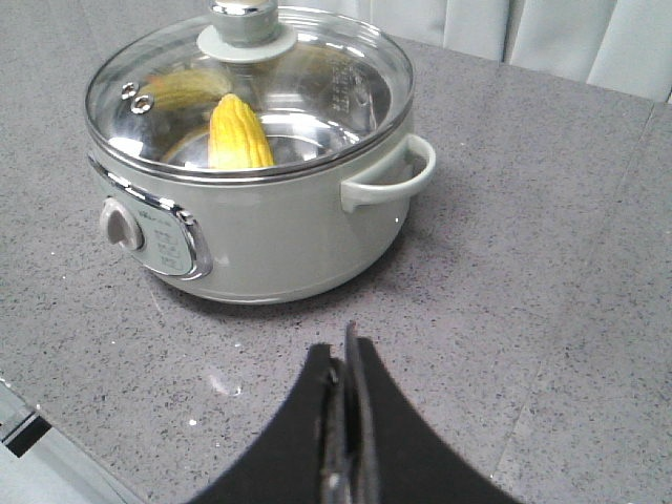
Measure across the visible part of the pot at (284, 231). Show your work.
True span ≈ 21.9 cm
Opposite edges: (94, 177), (412, 124)
Span in the image = √((412 - 94)² + (177 - 124)²) = 322 px
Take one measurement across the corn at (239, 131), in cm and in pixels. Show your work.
True span ≈ 4.2 cm
Opposite edges: (210, 131), (263, 131)
Span in the image = 263 - 210 = 53 px
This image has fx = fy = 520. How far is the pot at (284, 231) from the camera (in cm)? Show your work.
Distance = focal length · true span / span in the image = 520 · 21.9 / 322 = 35.4 cm
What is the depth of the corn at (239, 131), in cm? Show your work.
Distance = focal length · true span / span in the image = 520 · 4.2 / 53 = 41.2 cm
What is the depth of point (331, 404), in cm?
8.9
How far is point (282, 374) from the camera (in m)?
0.365
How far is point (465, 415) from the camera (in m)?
0.341
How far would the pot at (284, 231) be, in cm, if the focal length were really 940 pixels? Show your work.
Distance = focal length · true span / span in the image = 940 · 21.9 / 322 = 63.9 cm
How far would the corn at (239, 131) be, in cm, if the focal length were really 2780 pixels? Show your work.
Distance = focal length · true span / span in the image = 2780 · 4.2 / 53 = 220.3 cm
